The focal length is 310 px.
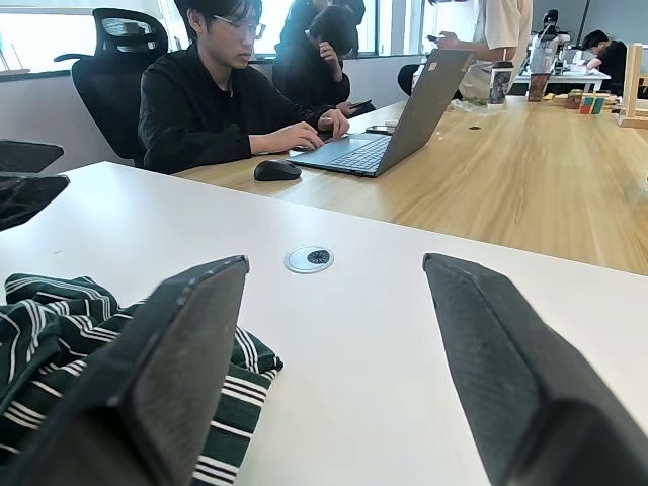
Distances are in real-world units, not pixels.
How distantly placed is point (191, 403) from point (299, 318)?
0.716 ft

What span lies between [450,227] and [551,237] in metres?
0.124

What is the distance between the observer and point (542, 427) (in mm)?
53

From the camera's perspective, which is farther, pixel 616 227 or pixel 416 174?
pixel 416 174

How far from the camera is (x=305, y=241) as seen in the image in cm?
41.0

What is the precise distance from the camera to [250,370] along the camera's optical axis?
0.721 feet

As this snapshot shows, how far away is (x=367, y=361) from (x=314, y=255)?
0.554ft

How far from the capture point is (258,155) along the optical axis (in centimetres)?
83.9

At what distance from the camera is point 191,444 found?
6.9cm

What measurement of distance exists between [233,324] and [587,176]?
0.728m

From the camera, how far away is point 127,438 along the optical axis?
5.2 cm

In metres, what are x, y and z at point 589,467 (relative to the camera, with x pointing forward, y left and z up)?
(0.047, -0.041, -0.033)

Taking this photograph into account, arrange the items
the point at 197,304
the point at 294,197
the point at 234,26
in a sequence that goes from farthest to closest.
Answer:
the point at 234,26 > the point at 294,197 > the point at 197,304

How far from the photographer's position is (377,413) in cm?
20.5

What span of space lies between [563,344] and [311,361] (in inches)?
8.02

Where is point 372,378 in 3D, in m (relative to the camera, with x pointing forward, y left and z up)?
(0.228, -0.033, -0.091)

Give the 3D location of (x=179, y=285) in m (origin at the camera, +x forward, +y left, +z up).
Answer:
(0.071, 0.034, -0.007)

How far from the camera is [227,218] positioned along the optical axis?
0.488 metres

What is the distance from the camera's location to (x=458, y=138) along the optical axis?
0.929m

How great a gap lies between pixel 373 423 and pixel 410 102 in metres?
0.561

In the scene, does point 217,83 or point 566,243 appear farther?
point 217,83

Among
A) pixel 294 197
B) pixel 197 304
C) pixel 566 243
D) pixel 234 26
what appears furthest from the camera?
pixel 234 26

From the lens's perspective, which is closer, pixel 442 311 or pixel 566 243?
pixel 442 311
